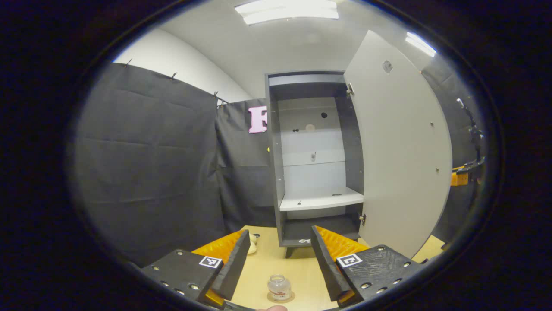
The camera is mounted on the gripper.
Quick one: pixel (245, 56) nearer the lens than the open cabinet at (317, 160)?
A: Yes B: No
B: No
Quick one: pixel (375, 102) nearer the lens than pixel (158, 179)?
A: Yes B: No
A: Yes
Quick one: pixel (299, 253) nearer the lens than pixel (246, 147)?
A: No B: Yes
B: Yes
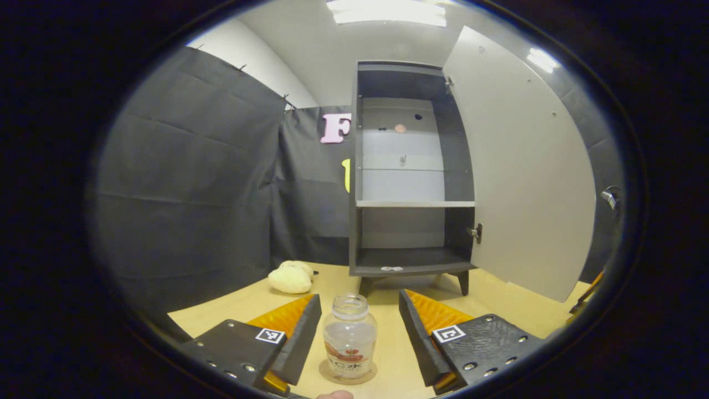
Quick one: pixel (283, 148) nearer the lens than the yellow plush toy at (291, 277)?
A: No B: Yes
A: No
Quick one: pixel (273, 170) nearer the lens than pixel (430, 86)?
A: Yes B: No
B: No
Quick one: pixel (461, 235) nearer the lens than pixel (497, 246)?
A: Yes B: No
B: No
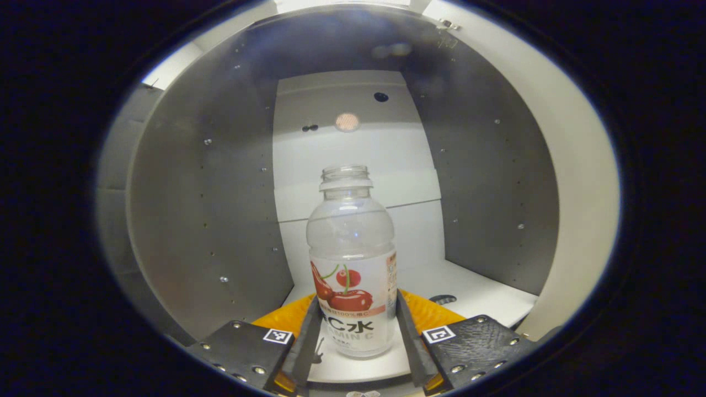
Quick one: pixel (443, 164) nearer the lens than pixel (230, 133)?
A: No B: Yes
A: No
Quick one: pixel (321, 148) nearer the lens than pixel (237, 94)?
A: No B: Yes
A: No
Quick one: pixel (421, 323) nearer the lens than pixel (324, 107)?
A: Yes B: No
A: Yes
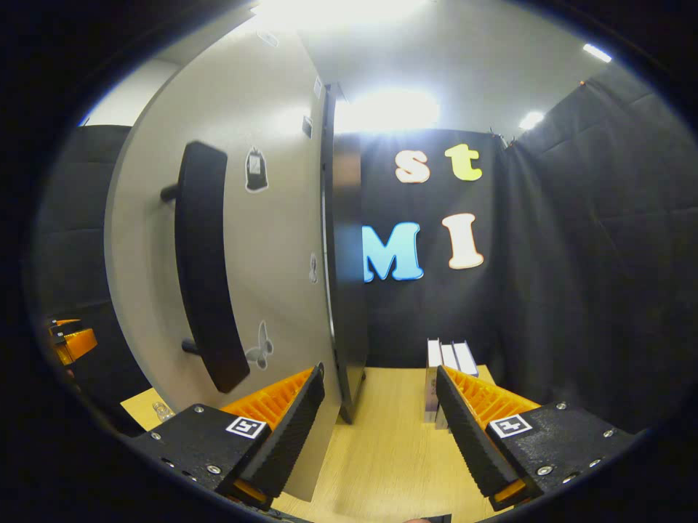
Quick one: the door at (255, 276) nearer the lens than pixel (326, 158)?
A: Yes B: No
A: Yes
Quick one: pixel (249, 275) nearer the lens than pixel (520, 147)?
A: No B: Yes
B: Yes
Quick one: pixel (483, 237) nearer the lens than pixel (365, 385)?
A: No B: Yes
A: No
